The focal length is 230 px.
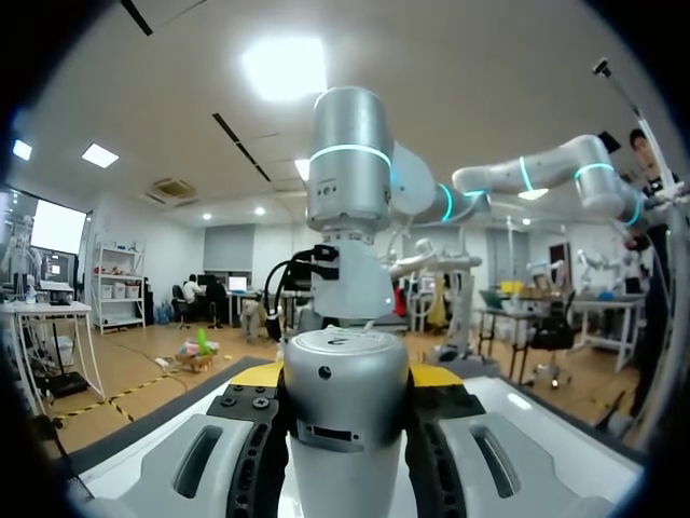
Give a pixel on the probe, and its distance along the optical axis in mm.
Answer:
[348, 417], 70 mm

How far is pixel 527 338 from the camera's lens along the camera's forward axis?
1515 mm

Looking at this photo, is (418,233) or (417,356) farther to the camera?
(418,233)

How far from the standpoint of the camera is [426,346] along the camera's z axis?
10.527ft

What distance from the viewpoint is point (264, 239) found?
4.906m

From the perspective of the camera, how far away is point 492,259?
4.551 metres

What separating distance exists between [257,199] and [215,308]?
250.0cm

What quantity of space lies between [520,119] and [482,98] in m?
0.560

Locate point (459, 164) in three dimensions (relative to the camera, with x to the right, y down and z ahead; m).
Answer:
(1.536, -1.438, 2.716)

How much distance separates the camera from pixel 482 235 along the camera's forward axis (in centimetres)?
474.2

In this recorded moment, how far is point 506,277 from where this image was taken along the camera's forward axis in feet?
13.632

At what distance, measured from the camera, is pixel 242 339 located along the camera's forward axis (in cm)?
339.3

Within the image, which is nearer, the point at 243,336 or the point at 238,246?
the point at 243,336

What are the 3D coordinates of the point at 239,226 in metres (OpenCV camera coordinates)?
(-2.589, -0.962, 4.868)

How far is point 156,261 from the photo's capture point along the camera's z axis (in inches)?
144.01

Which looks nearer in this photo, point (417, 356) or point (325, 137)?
point (325, 137)

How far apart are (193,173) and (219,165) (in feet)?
1.718

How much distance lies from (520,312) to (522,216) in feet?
12.029
